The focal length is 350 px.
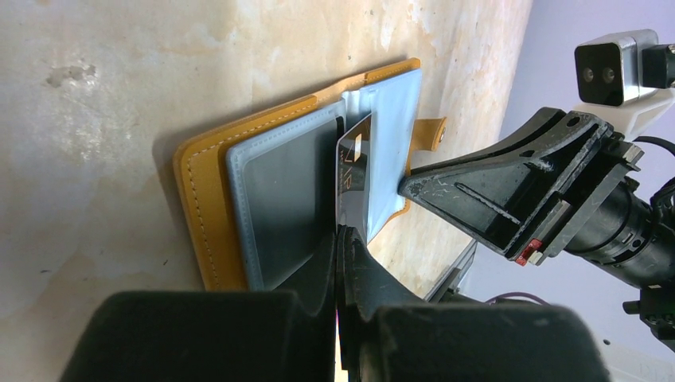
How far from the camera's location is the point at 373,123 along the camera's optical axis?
0.166 meters

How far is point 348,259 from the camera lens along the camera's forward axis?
4.39 inches

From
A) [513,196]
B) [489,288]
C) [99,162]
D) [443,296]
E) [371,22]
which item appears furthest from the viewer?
[489,288]

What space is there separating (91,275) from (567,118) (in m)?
0.253

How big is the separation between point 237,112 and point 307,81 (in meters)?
0.036

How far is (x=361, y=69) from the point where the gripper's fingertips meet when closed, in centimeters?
7.8

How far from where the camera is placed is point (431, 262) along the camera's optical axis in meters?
0.409

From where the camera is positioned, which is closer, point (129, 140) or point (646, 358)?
point (129, 140)

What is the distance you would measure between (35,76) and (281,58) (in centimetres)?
6.8

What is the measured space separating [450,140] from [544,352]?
32.7 centimetres

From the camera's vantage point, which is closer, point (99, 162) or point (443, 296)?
point (99, 162)

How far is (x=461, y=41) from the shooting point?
0.290m

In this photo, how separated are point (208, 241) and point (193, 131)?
0.032 metres

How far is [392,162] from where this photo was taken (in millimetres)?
201

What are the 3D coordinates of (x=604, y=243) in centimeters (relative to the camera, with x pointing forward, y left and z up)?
(22.5, -17.3, -3.5)

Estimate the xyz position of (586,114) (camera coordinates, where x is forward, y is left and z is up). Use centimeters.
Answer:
(20.6, -14.7, 4.7)

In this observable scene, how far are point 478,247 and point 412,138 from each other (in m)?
0.626

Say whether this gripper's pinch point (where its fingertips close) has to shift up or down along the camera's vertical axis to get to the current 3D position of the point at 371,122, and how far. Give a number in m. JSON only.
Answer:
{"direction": "up", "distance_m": 0.051}

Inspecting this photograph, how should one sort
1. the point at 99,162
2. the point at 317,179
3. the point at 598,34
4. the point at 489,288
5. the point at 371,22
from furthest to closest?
the point at 489,288
the point at 598,34
the point at 371,22
the point at 317,179
the point at 99,162

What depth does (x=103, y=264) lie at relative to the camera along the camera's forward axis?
0.082m

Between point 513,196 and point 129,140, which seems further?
point 513,196

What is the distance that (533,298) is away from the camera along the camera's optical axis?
2.345 feet

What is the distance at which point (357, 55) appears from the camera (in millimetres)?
155

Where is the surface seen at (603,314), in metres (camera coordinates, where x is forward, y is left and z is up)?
(0.659, -0.506, -0.240)

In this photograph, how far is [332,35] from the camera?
136 mm

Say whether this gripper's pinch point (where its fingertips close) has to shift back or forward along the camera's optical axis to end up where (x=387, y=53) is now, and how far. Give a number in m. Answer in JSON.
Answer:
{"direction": "forward", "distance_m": 0.030}

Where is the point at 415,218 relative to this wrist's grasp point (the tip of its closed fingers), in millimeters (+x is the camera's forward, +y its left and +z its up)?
(154, -63, -5)
